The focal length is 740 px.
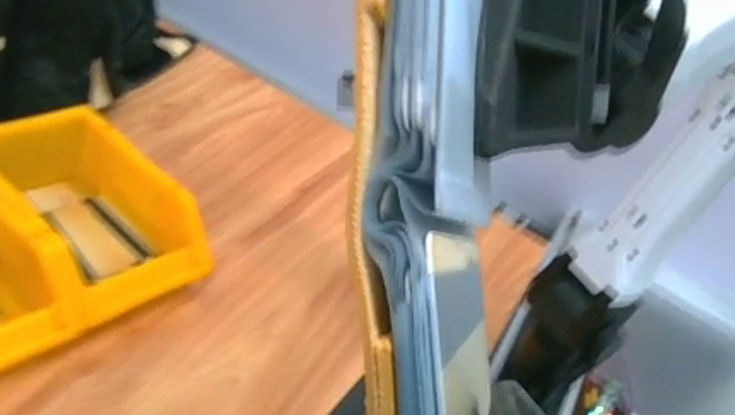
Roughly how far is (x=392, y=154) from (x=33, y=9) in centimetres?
64.1

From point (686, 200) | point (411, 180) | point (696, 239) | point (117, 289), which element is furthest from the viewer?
point (696, 239)

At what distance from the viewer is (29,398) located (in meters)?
0.536

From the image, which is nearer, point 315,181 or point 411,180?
point 411,180

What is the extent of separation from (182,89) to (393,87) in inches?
31.30

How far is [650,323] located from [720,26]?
52.2cm

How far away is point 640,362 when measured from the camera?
759mm

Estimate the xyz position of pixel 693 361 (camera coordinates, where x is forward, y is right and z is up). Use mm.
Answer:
(789, 369, -173)

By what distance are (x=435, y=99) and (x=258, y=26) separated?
94.7cm

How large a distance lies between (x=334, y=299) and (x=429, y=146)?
1.935 feet

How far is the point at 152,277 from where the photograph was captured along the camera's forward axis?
605 millimetres

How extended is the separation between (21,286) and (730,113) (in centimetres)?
53.6

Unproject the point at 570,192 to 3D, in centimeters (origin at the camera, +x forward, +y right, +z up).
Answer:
(93.6, 26.1, 2.0)

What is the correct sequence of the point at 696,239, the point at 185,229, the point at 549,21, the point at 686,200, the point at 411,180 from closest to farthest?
the point at 411,180, the point at 549,21, the point at 686,200, the point at 185,229, the point at 696,239

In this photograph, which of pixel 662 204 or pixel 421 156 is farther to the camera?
pixel 662 204

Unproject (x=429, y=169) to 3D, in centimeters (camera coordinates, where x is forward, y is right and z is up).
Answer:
(11.7, 1.0, 0.6)

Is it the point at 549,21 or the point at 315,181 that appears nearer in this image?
the point at 549,21

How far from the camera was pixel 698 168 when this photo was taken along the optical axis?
52.7cm

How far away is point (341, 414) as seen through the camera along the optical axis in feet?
0.373

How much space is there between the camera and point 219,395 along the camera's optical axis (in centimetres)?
58.2

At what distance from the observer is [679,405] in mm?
725

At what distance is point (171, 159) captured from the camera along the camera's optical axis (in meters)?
0.782

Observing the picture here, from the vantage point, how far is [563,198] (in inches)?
37.22
